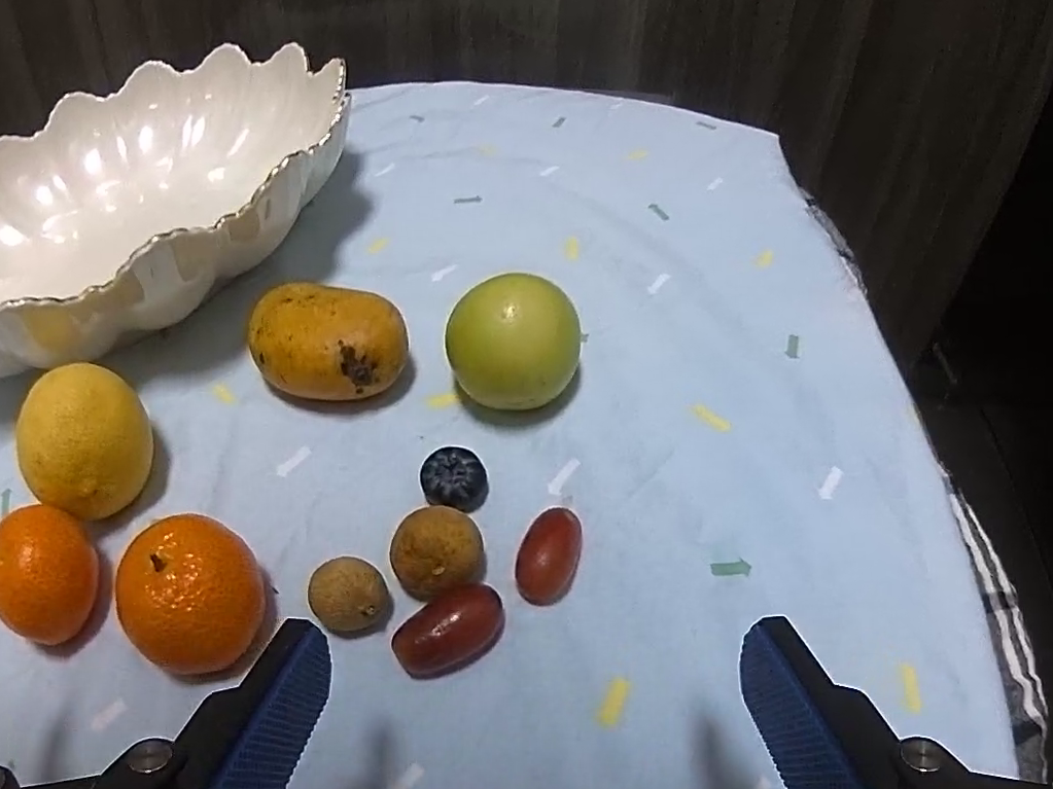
<question>If a robot misplaced the green fruit at 511,332 onto the mango at 321,342's location, which direction in the image fixes it, left or right?</question>
<answer>right</answer>
<question>Suppose something hits the green fruit at 511,332 on the side next to the mango at 321,342. Does the green fruit at 511,332 move left or right in the image?</question>
<answer>right</answer>
